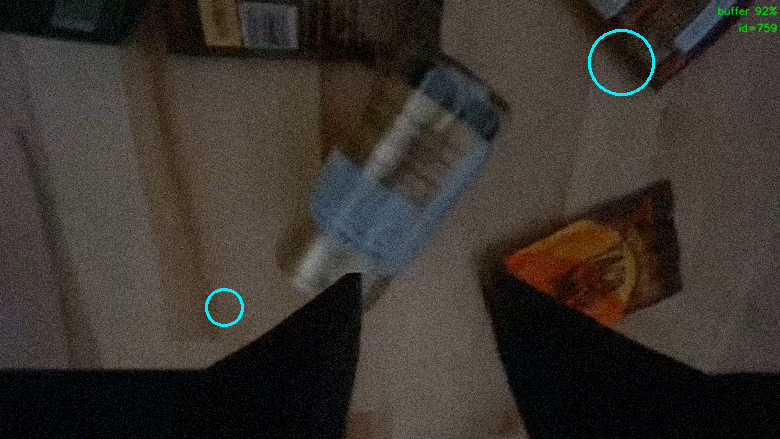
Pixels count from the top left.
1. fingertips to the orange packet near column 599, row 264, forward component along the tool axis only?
114 mm
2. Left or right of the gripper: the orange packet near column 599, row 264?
right
